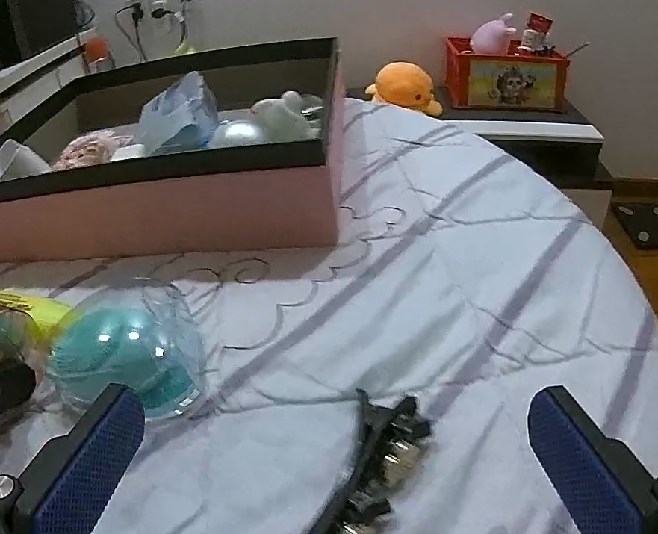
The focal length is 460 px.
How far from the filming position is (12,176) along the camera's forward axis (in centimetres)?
25.5

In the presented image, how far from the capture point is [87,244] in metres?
0.245

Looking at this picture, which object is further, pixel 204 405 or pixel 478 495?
pixel 204 405

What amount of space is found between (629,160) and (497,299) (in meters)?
1.651

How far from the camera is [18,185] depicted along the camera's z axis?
222mm

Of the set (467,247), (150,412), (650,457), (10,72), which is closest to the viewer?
(650,457)

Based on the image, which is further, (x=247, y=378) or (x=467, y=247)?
(x=467, y=247)

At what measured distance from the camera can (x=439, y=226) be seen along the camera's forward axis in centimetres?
23.9

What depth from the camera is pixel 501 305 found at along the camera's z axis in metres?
0.189

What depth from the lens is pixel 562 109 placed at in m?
1.127

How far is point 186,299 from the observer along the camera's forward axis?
0.215 metres

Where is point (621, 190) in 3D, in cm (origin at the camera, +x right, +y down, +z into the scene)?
(110.5, -28.7, 147.1)

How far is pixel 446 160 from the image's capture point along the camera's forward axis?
0.293 metres

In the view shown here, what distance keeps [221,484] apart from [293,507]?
0.087 ft

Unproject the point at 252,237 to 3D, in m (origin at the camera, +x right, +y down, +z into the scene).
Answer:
(-0.040, -0.015, 0.237)

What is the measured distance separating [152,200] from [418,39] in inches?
49.52

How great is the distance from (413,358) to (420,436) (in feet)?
0.125

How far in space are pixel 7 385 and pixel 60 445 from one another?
0.112 meters

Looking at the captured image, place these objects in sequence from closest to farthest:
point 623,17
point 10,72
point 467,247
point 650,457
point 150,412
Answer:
1. point 650,457
2. point 150,412
3. point 467,247
4. point 10,72
5. point 623,17

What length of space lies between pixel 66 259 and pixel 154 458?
6.36 inches

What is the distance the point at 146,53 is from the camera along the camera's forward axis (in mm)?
1292

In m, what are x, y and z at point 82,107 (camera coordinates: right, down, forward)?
(-0.258, -0.166, 0.411)
